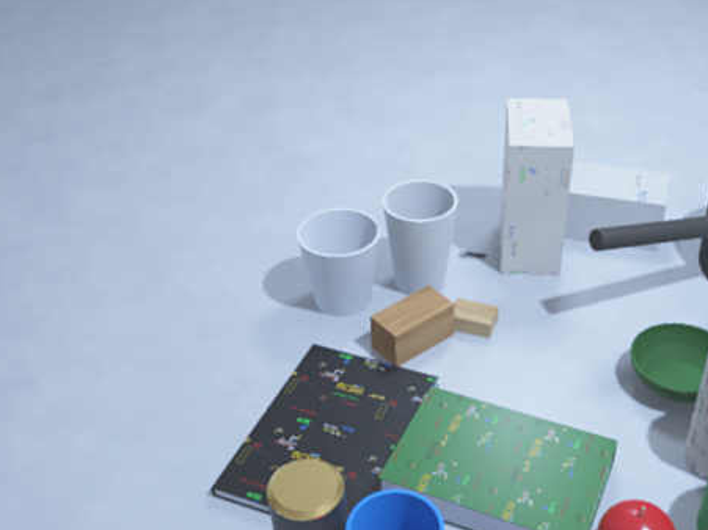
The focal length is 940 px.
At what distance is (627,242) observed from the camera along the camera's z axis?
2.912 feet

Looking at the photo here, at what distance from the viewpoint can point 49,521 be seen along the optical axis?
79.8 cm

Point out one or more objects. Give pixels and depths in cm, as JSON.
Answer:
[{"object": "box", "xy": [536, 185], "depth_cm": 96.3}, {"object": "cup", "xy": [339, 273], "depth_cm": 94.6}]

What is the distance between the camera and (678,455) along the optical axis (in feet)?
2.679

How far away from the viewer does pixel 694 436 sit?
0.787m

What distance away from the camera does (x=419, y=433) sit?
2.674ft

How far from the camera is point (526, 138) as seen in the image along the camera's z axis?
0.947 meters

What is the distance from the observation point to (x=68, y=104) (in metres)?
1.408

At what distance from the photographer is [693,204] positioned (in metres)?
1.127

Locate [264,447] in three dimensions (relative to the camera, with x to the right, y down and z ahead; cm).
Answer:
(-7.9, 16.2, 83.6)

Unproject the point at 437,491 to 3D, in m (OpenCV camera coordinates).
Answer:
(0.068, 0.186, 0.763)
